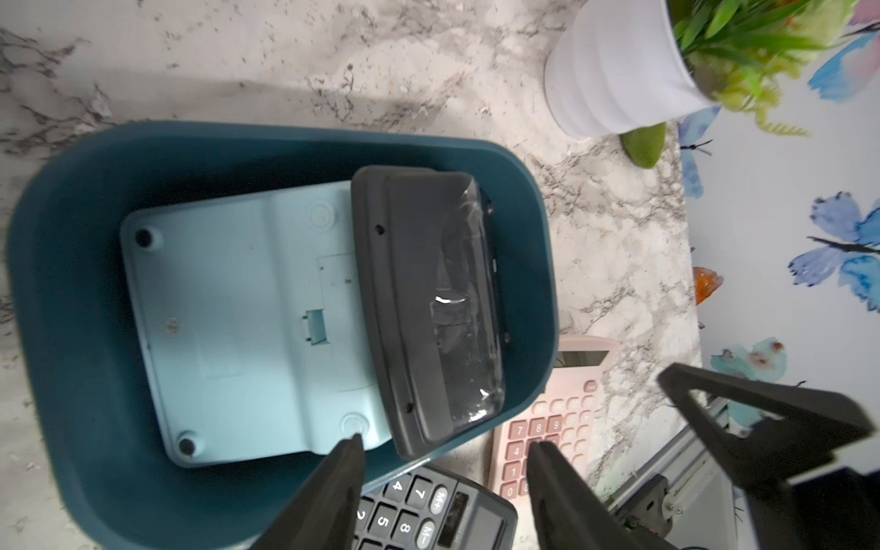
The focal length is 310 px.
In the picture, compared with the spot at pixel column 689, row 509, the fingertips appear higher.
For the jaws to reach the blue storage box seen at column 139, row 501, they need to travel 121 millimeters left, 40 millimeters down and 10 millimeters forward.
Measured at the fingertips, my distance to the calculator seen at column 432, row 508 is 161 millimeters.
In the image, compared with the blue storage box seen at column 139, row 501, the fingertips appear higher.
